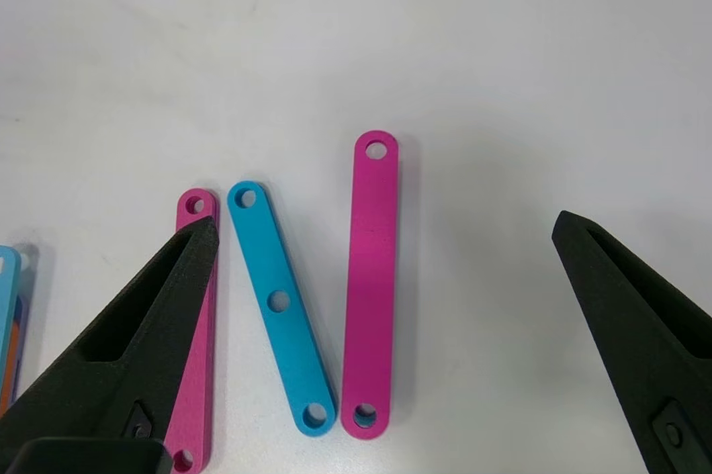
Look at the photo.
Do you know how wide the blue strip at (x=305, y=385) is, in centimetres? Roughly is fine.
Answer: 2 cm
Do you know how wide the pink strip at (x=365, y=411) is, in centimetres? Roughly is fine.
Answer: 2 cm
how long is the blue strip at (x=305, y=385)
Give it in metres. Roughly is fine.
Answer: 0.12 m
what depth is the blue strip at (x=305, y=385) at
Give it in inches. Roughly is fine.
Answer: 7 in
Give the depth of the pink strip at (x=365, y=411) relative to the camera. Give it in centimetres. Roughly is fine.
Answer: 18 cm
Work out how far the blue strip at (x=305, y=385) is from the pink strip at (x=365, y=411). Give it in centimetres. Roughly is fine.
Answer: 3 cm
